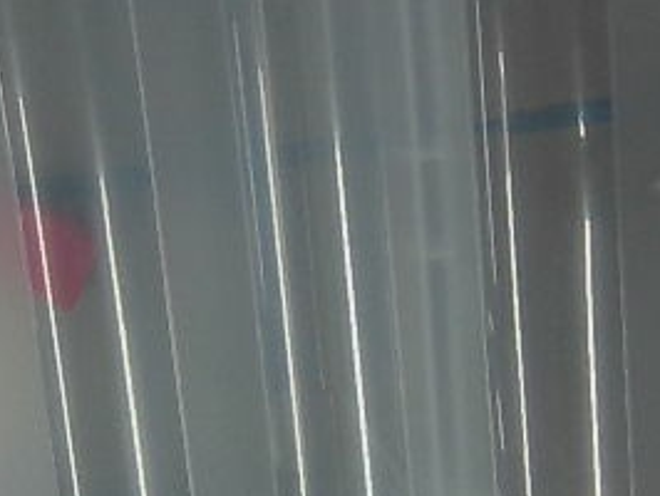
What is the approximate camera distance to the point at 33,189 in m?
0.471

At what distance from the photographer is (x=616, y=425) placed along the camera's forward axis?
515mm

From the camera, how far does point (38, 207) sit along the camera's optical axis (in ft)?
1.551

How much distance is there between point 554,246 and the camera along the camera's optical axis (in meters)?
0.500

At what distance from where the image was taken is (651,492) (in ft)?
1.710

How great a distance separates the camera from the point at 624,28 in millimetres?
487

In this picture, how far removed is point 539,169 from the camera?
0.494 meters

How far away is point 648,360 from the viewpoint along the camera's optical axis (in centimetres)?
51.1

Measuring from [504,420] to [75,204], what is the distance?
0.209 metres

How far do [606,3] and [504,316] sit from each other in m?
0.137

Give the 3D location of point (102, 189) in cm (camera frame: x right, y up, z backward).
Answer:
(-9.5, 2.4, -47.4)

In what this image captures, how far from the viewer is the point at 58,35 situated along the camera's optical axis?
46.4 centimetres

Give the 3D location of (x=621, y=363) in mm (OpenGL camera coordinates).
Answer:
(128, -51, -510)

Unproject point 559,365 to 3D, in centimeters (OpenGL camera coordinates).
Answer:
(10.0, -5.2, -50.8)
